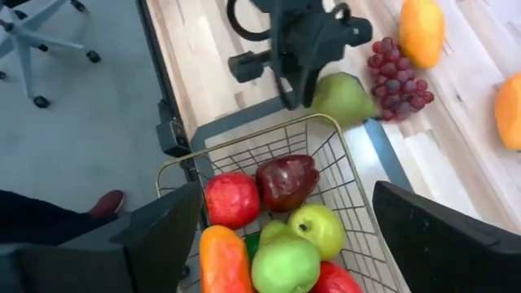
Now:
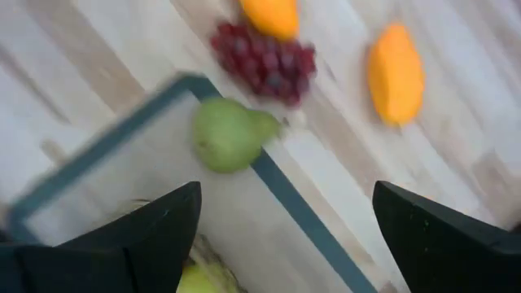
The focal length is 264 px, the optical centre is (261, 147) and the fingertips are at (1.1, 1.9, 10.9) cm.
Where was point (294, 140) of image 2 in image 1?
[413, 137]
